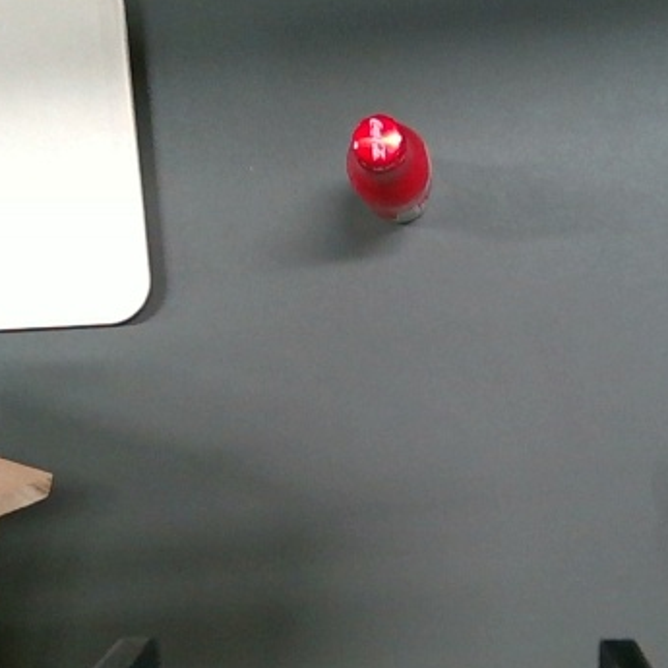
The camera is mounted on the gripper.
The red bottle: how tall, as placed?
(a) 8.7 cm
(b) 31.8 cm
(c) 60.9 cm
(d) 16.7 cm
d
